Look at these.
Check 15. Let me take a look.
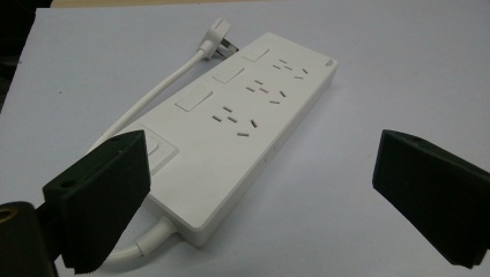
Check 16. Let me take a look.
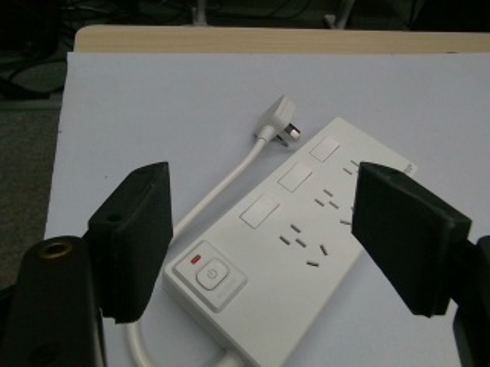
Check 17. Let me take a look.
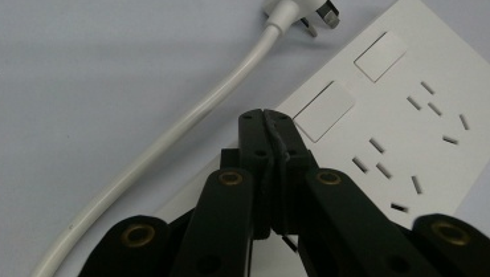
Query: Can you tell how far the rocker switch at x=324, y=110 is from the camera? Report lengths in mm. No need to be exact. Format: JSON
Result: {"result_mm": 125}
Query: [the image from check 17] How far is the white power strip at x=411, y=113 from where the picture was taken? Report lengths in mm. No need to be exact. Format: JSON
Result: {"result_mm": 133}
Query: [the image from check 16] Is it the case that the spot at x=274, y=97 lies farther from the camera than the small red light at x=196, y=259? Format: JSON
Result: {"result": true}
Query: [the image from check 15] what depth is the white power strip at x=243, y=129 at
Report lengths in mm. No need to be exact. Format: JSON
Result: {"result_mm": 177}
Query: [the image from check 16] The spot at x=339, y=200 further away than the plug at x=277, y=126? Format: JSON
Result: {"result": false}
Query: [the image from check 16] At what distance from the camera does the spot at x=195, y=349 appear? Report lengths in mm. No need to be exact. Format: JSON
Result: {"result_mm": 196}
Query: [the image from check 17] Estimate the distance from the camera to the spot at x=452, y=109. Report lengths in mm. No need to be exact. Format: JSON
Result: {"result_mm": 138}
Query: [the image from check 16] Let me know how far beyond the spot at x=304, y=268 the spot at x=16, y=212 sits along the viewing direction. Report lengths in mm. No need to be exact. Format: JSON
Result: {"result_mm": 725}
